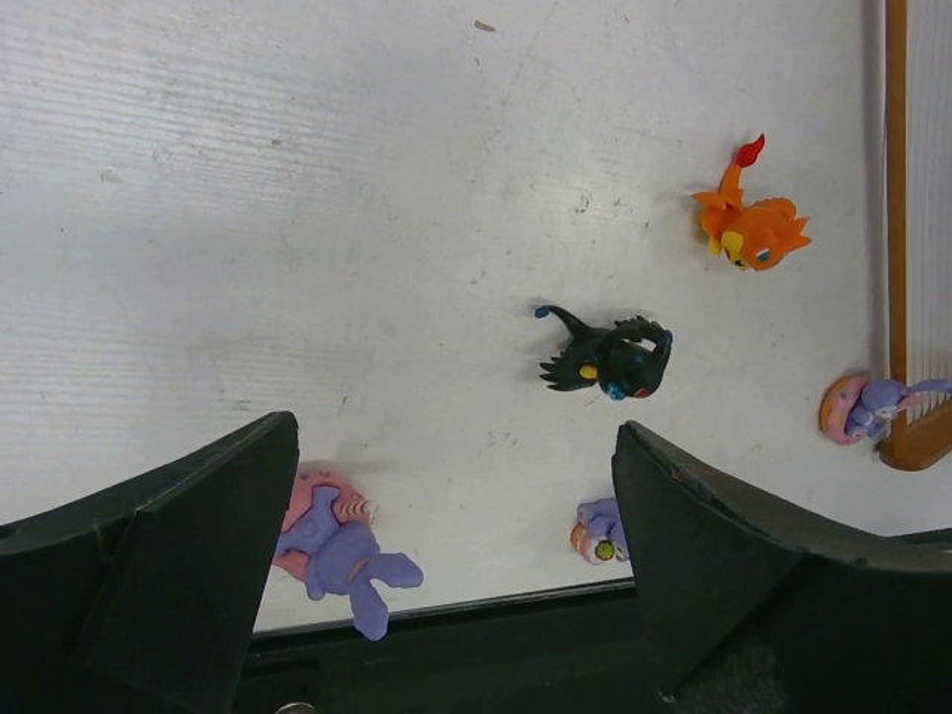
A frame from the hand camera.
The gripper backs away from the orange toy at pixel x=759, y=234 by moving to the left.
The vertical direction in the picture that takes the orange toy at pixel x=759, y=234 to the black toy at pixel x=610, y=357 is down.
Measured against the black toy at pixel x=610, y=357, the orange toy at pixel x=759, y=234 falls to the right in the image.
